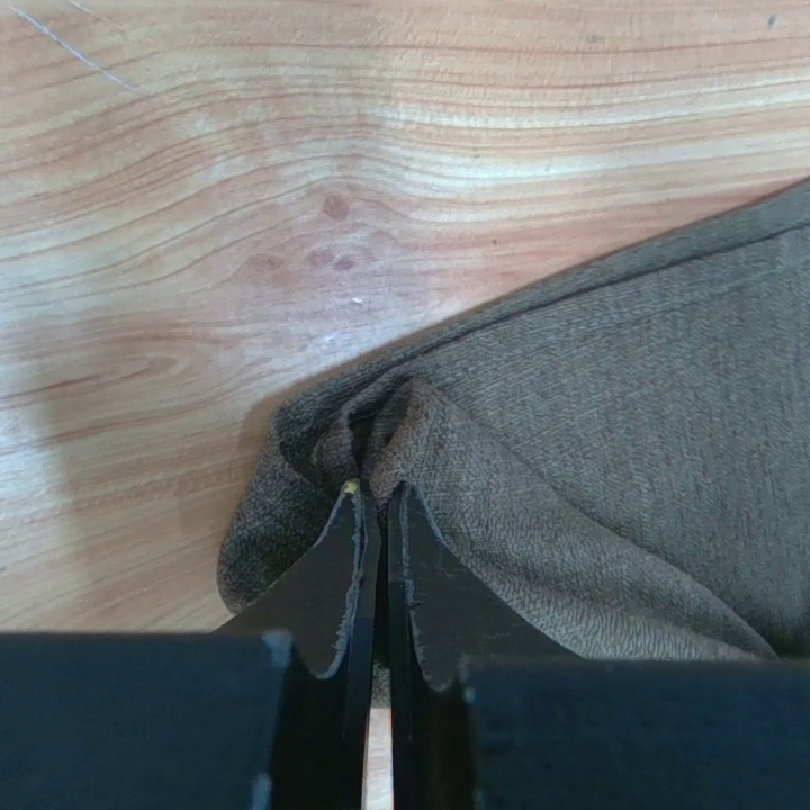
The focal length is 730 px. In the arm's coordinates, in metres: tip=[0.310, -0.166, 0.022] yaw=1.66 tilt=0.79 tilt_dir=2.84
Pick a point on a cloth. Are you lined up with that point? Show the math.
Cloth: pixel (660, 429)
Going straight down, the gripper lands at: (360, 487)
Error right in the image ≈ 0.082 m
Error up in the image ≈ 0.009 m
Image right, in the arm's axes = (cos(yaw), sin(yaw)) = (cos(1.66), sin(1.66)) = (-0.089, 0.996)
Image up, in the arm's axes = (-sin(yaw), cos(yaw)) = (-0.996, -0.089)
Move = error right · image right + error up · image up = 0.082 · (-0.089, 0.996) + 0.009 · (-0.996, -0.089) = (-0.016, 0.081) m
Target = tip + move = (0.310, -0.166) + (-0.016, 0.081) = (0.294, -0.085) m
Distance to move = √((-0.016)² + 0.081²) = 0.083 m
Lined up (within 0.02 m)? 0.083 ≥ 0.02, so no
